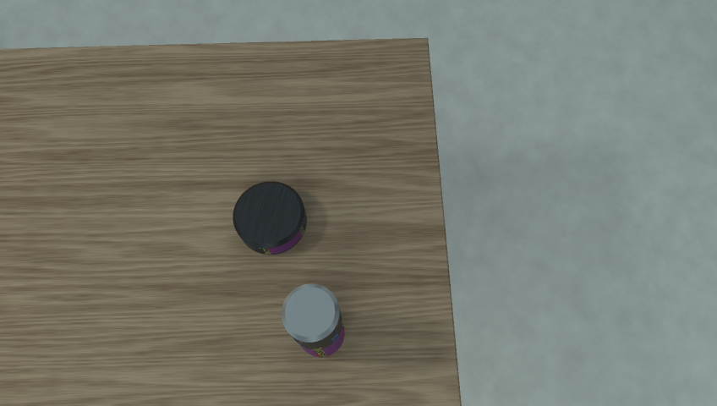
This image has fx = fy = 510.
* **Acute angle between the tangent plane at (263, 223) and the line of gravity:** 90 deg
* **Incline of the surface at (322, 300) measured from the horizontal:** 0 deg
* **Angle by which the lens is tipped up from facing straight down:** 22 deg
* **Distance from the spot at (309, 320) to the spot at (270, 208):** 18.8 cm
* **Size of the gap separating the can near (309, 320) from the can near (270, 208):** 8.0 cm
